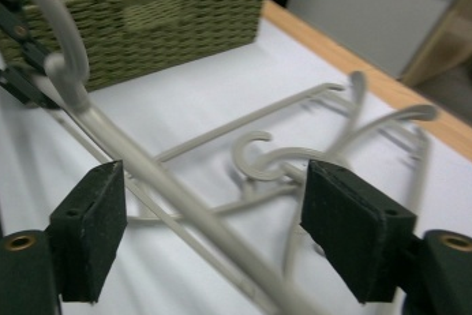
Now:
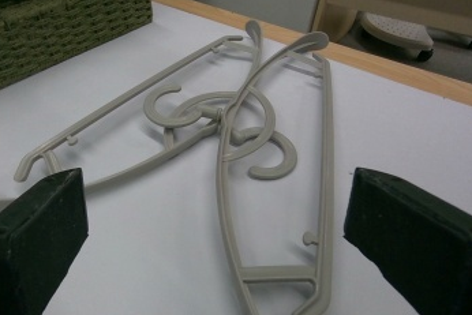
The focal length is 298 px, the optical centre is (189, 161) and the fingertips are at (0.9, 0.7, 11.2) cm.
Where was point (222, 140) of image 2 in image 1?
[299, 204]
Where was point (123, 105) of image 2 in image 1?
[214, 140]
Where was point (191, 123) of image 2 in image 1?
[273, 180]
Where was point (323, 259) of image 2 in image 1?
out of view
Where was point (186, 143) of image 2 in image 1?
[263, 198]
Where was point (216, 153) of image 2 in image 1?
[290, 215]
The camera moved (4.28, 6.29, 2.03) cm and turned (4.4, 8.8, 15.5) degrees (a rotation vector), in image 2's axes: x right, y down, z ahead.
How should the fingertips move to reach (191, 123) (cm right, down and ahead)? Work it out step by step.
Same point in image 1: (273, 180)
Lens distortion: small
With the camera's turn undone = (273, 180) rotated by (-4.4, -8.8, -15.5) degrees = (231, 185)
Parallax in y = 185 - 123 = 62 px
Pixels from centre = 185 - 161 = 24 px
Depth = (focal length · move down - pixels from centre · move ahead) / parallax = (298 · 6.29 - 24 · 2.03) / 62 = (1874.42 - 48.72) / 62 = 1825.7 / 62 = 29.4 cm
Right of the camera = (x - centre x) · depth / focal length = (191 - 189) · 29.4 / 298 = 0.2 cm
Down from the camera = (y - centre y) · depth / focal length = (123 - 161) · 29.4 / 298 = -3.7 cm
Offset = (right, down, depth) - fingertips = (0.2, -3.7, 29.4) - (0.9, 0.7, 11.2) = (-0.7, -4.4, 18.2) cm
Would the fingertips close on that exact spot? no
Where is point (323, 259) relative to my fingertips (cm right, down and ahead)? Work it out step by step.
Same point in image 1: out of view, so can't triangulate
Depth ≈ 19.7 cm
Right of the camera = (x - centre x) · depth / focal length = (323 - 189) · 19.7 / 298 = 8.9 cm
Down from the camera = (y - centre y) · depth / focal length = (259 - 161) · 19.7 / 298 = 6.5 cm
Offset = (right, down, depth) - fingertips = (8.9, 6.5, 19.7) - (0.9, 0.7, 11.2) = (8.0, 5.8, 8.5) cm
Would the fingertips close on that exact spot? no
